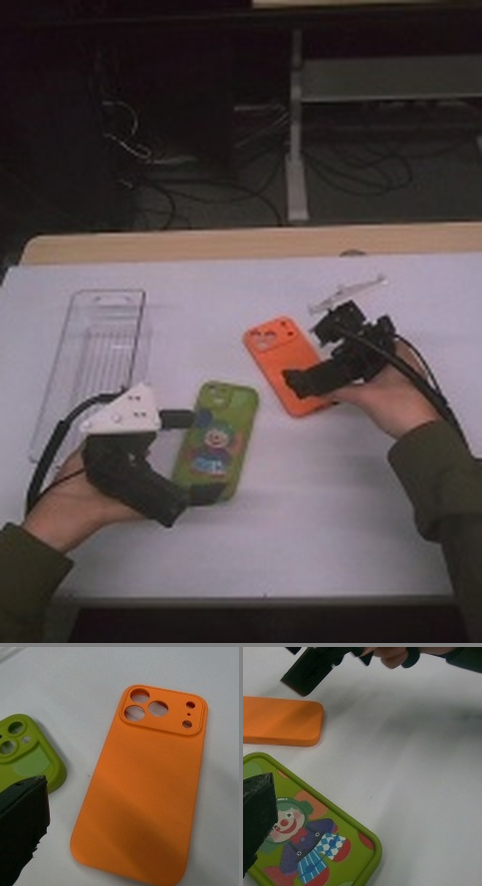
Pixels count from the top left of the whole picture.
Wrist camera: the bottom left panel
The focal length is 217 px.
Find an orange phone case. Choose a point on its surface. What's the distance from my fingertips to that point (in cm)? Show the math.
Where the fingertips would meet: pixel (149, 779), depth ≈ 11.2 cm
Orange phone case: pixel (140, 791), depth ≈ 15.0 cm
Forward = object depth − fingertip depth = 15.0 − 11.2 = 3.8 cm
Right of the fingertips ≈ -0.3 cm
Down from the fingertips ≈ 1.1 cm
Distance = √(forward² + right² + down²) = √(3.8² + (-0.3)² + 1.1²) = 4.0 cm
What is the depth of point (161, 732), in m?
0.170
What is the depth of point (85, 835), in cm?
13.9
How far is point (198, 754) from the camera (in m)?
0.161
